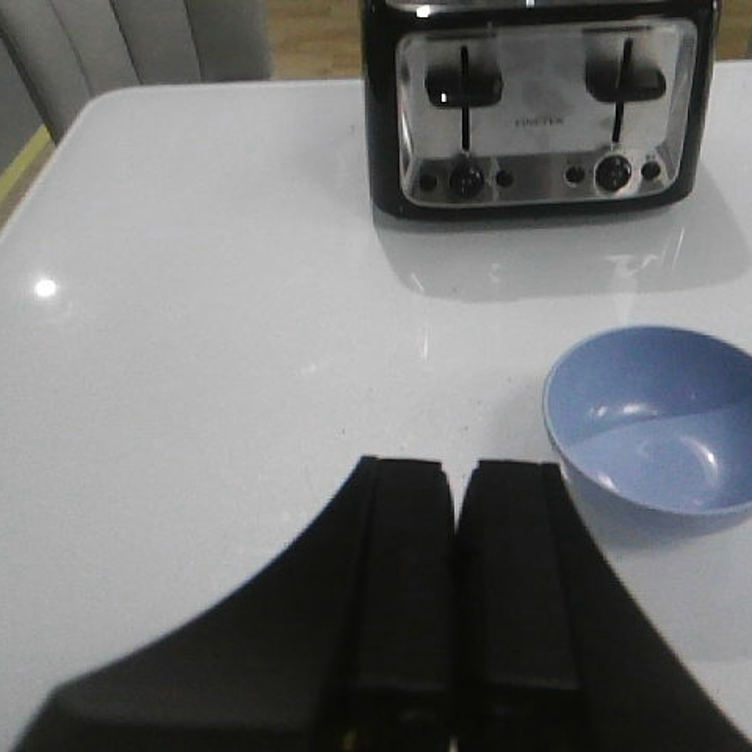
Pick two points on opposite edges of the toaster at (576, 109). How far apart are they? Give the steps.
Physical size ≈ 25.0 cm
Edge pixels: (365, 109), (704, 109)
Size in the image = 704 - 365 = 339 px
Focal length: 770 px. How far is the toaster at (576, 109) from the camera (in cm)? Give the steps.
Depth = focal length × physical size / size in the image = 770 × 25.0 / 339 = 56.8 cm
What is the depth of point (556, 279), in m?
0.571
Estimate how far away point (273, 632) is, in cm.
7.2
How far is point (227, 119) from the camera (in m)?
0.772
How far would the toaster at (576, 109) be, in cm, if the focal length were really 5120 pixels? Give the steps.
Depth = focal length × physical size / size in the image = 5120 × 25.0 / 339 = 377.6 cm
